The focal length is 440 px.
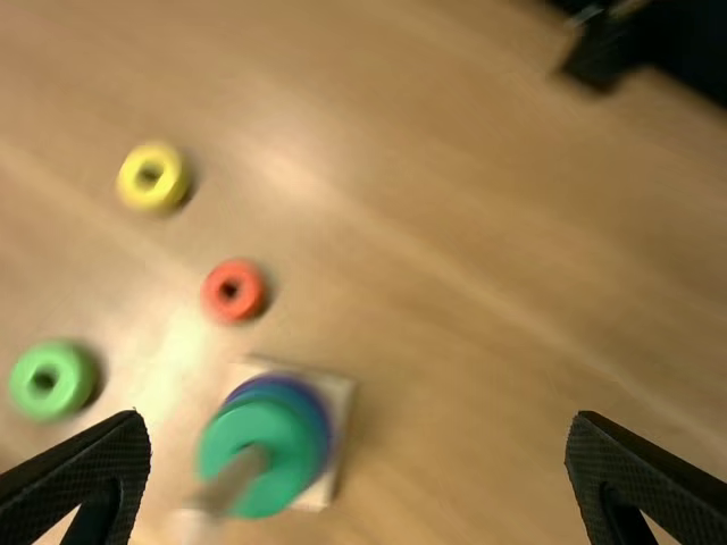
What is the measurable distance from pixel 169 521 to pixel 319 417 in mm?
140

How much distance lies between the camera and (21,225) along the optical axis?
33.4 cm

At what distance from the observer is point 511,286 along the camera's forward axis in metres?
0.332

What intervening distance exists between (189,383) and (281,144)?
0.194 metres

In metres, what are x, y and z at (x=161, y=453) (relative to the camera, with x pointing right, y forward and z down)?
(-0.137, 0.309, 0.127)

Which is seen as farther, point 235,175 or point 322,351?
point 235,175

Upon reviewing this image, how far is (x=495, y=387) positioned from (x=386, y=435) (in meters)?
0.086

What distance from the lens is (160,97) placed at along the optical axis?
0.353m

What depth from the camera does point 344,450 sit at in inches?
12.26

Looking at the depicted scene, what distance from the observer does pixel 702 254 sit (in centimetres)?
33.9

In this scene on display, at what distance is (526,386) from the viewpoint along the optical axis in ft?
1.052

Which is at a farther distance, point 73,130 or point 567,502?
point 73,130

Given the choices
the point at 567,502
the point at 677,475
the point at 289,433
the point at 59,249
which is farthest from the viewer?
the point at 59,249

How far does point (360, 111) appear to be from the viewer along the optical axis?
0.353m

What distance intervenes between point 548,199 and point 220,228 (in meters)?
0.255

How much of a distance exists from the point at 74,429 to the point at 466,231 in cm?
32.1

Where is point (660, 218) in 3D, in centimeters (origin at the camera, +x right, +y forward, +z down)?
(23.9, 34.3, -4.4)

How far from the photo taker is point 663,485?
65mm

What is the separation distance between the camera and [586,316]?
330 millimetres

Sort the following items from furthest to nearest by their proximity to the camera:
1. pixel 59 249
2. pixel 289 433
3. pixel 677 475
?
pixel 59 249
pixel 289 433
pixel 677 475

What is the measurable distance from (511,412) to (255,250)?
0.733ft

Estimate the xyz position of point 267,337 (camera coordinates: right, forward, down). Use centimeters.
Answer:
(-6.5, 32.4, 4.6)

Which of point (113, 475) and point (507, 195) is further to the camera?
point (507, 195)
